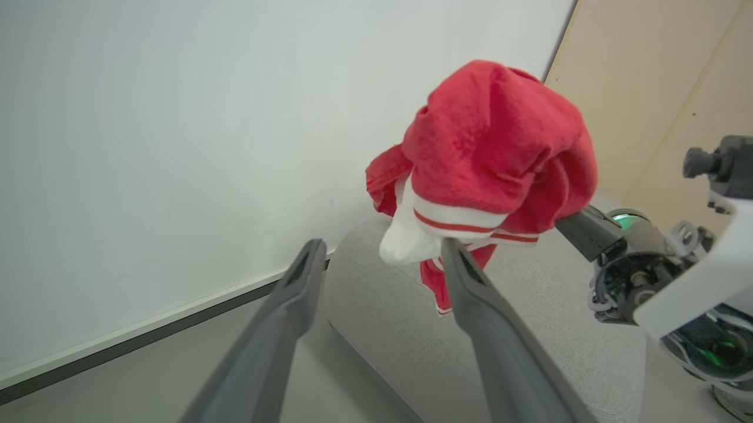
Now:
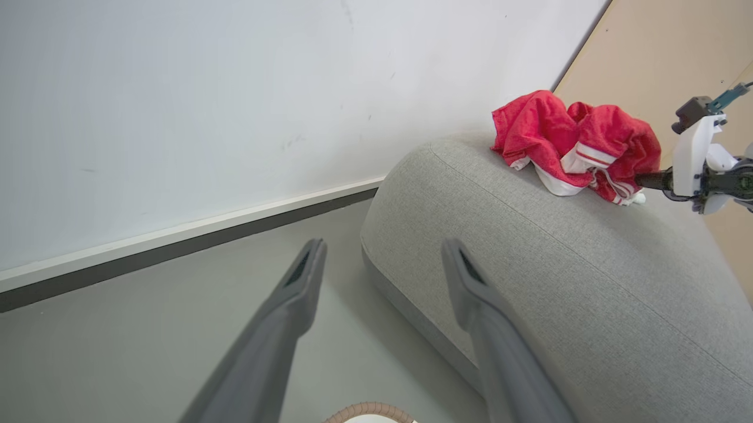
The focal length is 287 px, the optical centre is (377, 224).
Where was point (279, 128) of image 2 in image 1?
[248, 233]
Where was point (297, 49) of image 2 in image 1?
[251, 182]
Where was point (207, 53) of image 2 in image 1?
[187, 202]
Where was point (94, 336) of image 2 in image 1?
[119, 404]
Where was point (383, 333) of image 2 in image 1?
[342, 387]
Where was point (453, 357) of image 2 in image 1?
[390, 403]
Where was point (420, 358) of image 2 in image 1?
[372, 406]
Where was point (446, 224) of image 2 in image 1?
[360, 297]
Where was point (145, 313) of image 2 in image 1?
[154, 384]
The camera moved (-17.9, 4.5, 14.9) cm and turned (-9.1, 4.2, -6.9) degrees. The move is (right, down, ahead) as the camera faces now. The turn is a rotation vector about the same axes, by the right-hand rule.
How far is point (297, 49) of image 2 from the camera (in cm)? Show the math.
Match in image 1: (251, 182)
Lens distortion: small
Without the rotation = (251, 182) rotated by (9.1, -4.2, 6.9) degrees = (228, 114)
Shift in x = 228 − 297 = -69 px
Pixels from centre = 228 − 377 = -149 px
Depth = (focal length × move right − pixels from centre × move ahead) / shift = (287 × (-17.9) − (-149) × 14.9) / (-69) = (-5137.3 − (-2220.1)) / (-69) = -2917.2 / (-69) = 42.3 cm
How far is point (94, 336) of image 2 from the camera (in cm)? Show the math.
Match in image 1: (119, 404)
Lens distortion: too large to triangulate
Depth ≈ 37.1 cm
